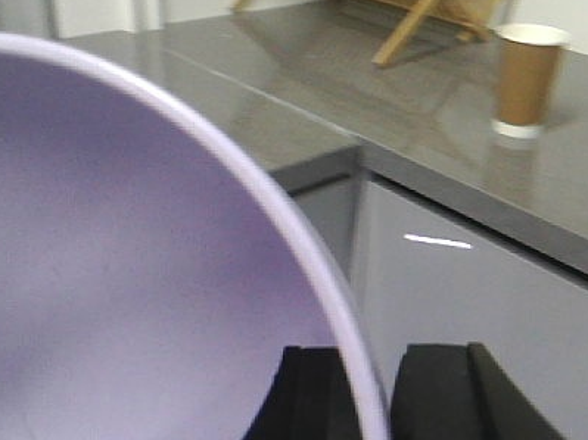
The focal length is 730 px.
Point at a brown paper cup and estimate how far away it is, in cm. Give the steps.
Pixel: (532, 47)
Edges: (528, 135), (533, 25)
Span in the image = sqrt((533 - 528)**2 + (135 - 25)**2) = 110 px
Physical span ~ 15.0 cm
Depth = focal length * physical span / span in the image = 730 * 15.0 / 110 = 99.5 cm
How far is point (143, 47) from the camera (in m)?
1.245
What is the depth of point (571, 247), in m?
0.785
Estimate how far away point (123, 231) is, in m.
0.151
